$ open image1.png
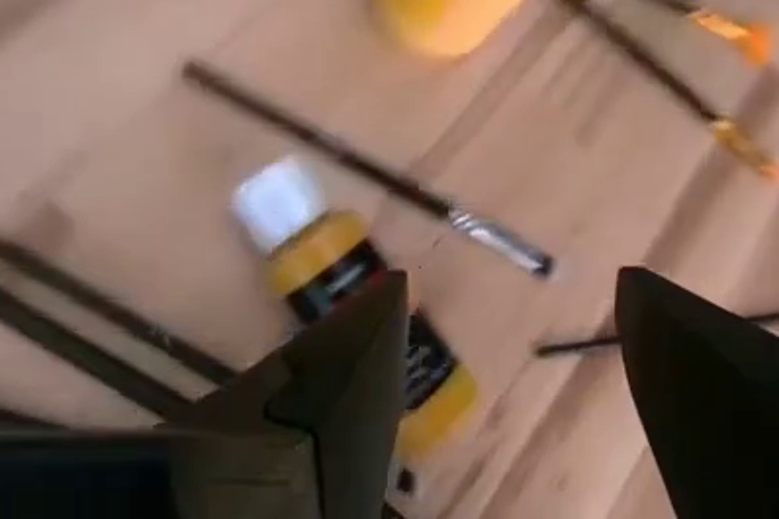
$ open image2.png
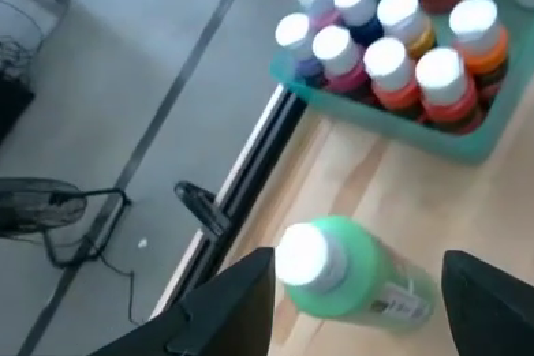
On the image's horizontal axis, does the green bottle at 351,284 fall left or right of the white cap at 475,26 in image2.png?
Left
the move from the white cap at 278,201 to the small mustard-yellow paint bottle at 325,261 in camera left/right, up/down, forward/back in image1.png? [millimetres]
Right by 15 mm, down by 18 mm, back by 3 mm
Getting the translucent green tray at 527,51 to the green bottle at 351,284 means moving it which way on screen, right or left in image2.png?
Left
